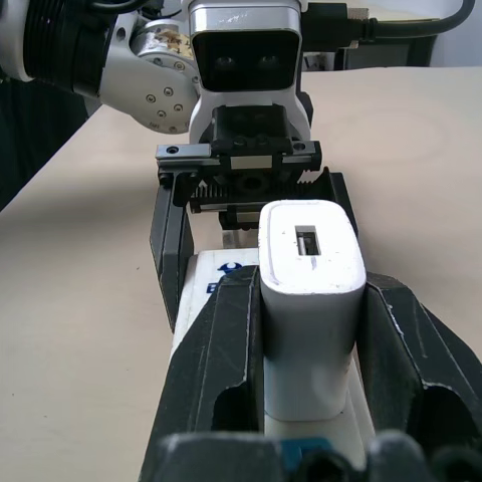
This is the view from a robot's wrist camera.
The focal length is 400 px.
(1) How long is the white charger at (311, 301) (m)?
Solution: ~0.057 m
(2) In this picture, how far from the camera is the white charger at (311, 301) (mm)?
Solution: ~80 mm
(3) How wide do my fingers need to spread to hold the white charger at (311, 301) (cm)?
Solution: ~1.9 cm
